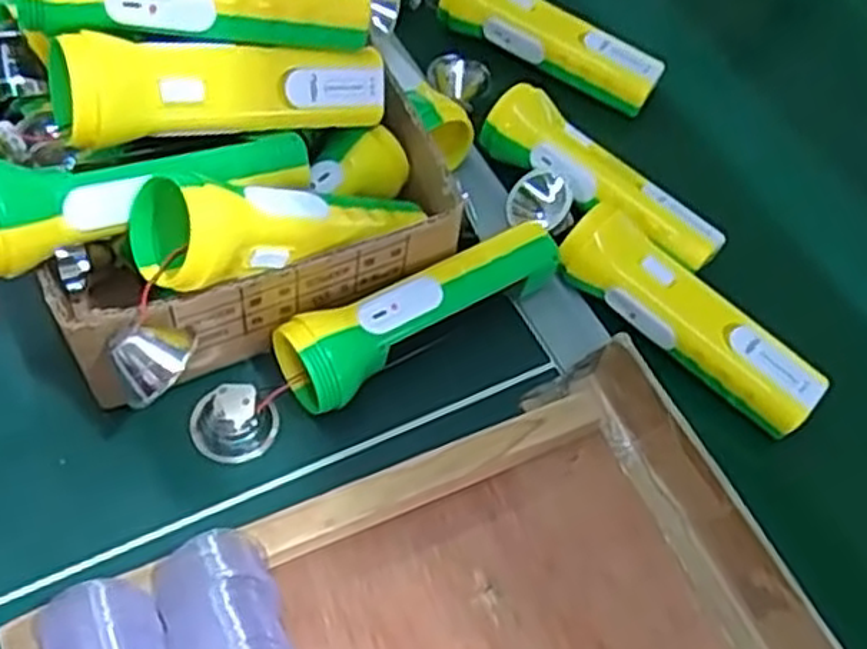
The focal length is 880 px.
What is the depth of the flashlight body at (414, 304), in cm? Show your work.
Endpoints: (284, 378), (555, 243)
True span ≈ 16.5 cm
Apparent span = √((555 - 284)² + (378 - 243)²) = 303 px
Depth = focal length · true span / apparent span = 880 · 16.5 / 303 = 47.9 cm
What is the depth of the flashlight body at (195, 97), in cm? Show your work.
Endpoints: (49, 89), (385, 89)
True span ≈ 16.7 cm
Apparent span = 385 - 49 = 336 px
Depth = focal length · true span / apparent span = 880 · 16.7 / 336 = 43.7 cm
